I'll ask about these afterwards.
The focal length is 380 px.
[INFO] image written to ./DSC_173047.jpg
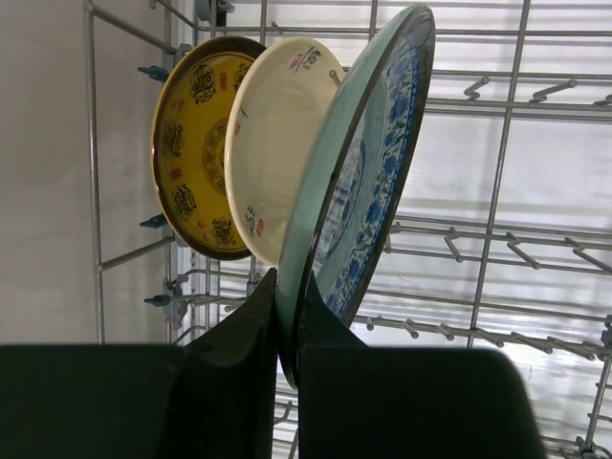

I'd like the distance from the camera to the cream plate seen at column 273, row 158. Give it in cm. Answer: ~24.7 cm
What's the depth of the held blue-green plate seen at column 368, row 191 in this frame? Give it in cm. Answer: ~19.8 cm
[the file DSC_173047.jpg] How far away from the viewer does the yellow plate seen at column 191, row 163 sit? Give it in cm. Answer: ~24.1 cm
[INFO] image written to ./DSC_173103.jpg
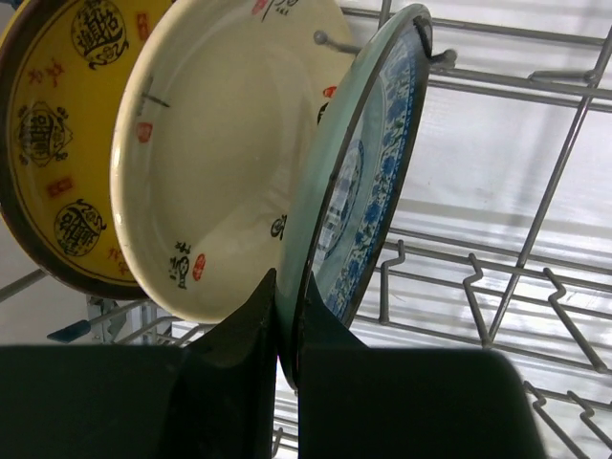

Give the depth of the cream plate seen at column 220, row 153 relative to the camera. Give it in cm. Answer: ~15.6 cm
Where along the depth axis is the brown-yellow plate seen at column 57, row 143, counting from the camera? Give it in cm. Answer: ~13.7 cm
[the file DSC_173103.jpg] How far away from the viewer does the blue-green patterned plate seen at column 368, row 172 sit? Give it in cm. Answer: ~19.0 cm
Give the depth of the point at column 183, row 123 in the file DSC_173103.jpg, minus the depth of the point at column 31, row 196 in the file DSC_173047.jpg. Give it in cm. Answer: -10.4 cm
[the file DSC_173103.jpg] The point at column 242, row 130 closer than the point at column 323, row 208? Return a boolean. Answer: False
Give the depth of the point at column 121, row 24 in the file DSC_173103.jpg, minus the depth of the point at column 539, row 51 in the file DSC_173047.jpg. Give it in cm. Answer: -15.5 cm
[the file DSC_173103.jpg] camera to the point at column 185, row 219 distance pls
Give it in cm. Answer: ~15.1 cm
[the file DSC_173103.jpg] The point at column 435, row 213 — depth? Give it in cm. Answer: ~24.7 cm
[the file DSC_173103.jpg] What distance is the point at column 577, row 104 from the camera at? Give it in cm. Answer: ~21.3 cm
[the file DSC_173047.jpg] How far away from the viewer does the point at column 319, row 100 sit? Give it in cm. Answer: ~27.2 cm
